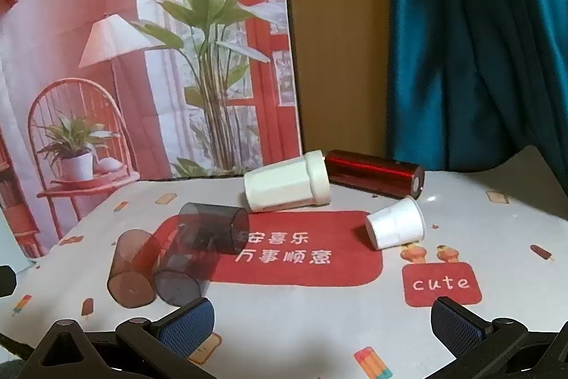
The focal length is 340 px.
To grasp the large white cup at <286, 183>, the gripper must open about 3 inches.
The true length of the large white cup at <286, 183>, not its pixel size, is 5 inches.
Looking through the camera, the large white cup at <286, 183> is about 20 inches away.
As the crow flies, the shiny red cylinder cup at <374, 171> to the blue curtain at <473, 41> is 11 inches.
Measured point to point, the small white paper cup at <397, 223> and the smoky grey cup at <199, 250> are 10 inches apart.
